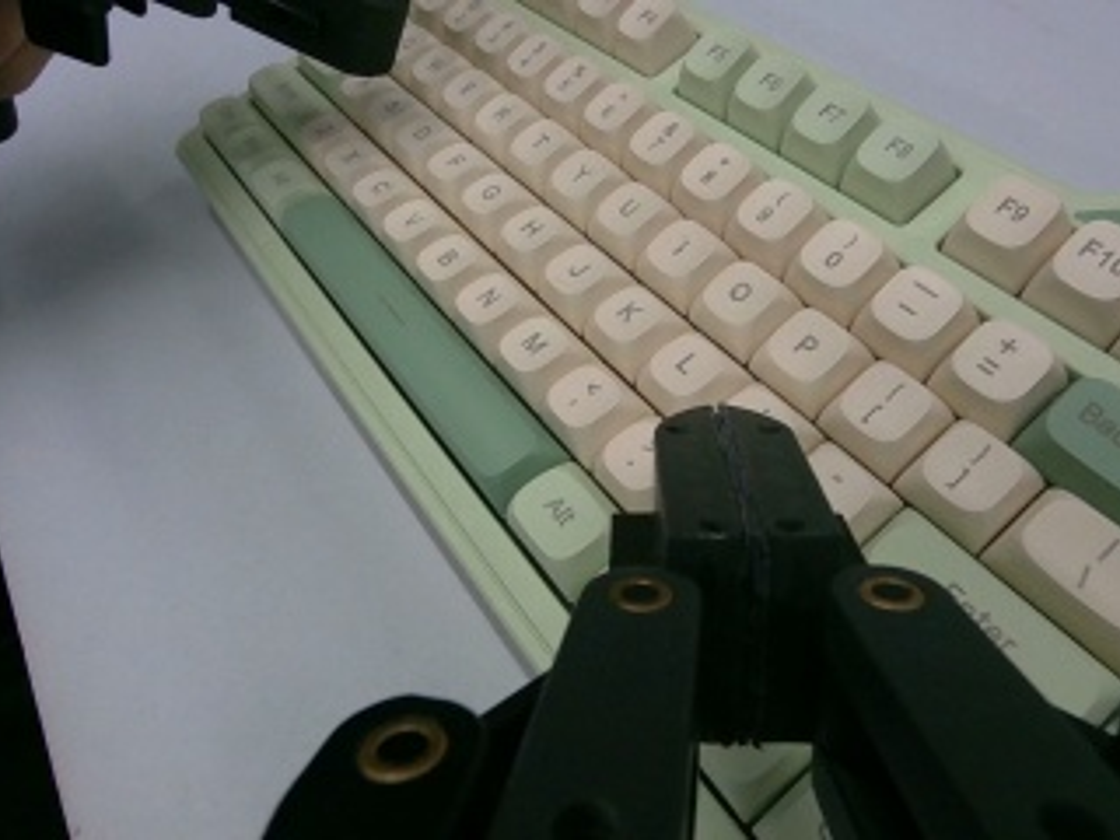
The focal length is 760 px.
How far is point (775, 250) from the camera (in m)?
0.159
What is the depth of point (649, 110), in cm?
18.9
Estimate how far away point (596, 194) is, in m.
0.182
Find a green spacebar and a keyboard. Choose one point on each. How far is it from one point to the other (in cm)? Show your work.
Green spacebar: pixel (488, 428), depth: about 15.5 cm
Keyboard: pixel (603, 225), depth: about 17.6 cm
Gap across the image: about 5.2 cm
Depth gap = 17.6 - 15.5 = 2.1 cm
Distance = sqrt(gap across the image^2 + depth gap^2) = sqrt(5.2^2 + 2.1^2) = 5.6 cm
